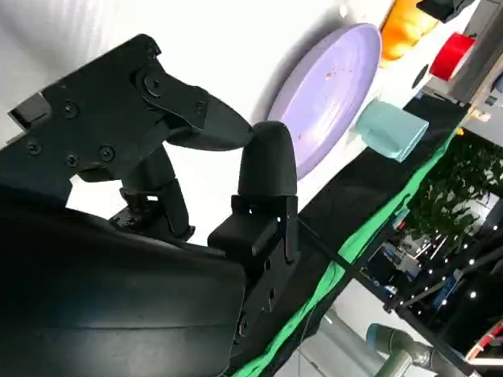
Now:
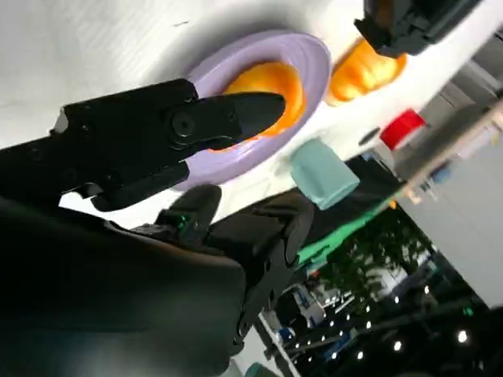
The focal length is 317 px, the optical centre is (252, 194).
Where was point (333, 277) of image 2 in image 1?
[418, 225]
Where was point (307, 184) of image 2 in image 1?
[380, 142]
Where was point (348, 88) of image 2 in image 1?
[397, 47]
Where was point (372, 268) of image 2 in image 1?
[456, 202]
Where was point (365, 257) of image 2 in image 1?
[446, 194]
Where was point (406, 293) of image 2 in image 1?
out of view
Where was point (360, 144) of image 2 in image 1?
[413, 87]
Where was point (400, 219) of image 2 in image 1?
[472, 143]
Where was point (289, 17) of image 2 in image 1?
[339, 16]
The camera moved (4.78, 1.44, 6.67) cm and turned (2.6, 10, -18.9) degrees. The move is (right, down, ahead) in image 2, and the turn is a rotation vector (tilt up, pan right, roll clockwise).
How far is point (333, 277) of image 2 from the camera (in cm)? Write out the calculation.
Match in image 1: (418, 225)
Lens distortion: small
Corrected for the turn = (418, 225) rotated by (-2.6, -10, 18.9) degrees = (335, 277)
Disparity in x = 335 - 333 = 2 px, too small to triangulate
Depth by eye ≈ 434.9 cm
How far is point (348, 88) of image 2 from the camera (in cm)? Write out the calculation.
Match in image 1: (397, 47)
Lens distortion: small
Corrected for the turn = (397, 47) rotated by (-2.6, -10, 18.9) degrees = (367, 115)
Disparity in y = 115 - 88 = 27 px
Pixels from centre = 115 - 194 = -79 px
Depth = (focal length * move down - pixels from centre * move ahead) / disparity = (317 * 1.44 - (-79) * 6.67) / 27 = (456.48 - (-526.93)) / 27 = 983.41 / 27 = 36.4 cm
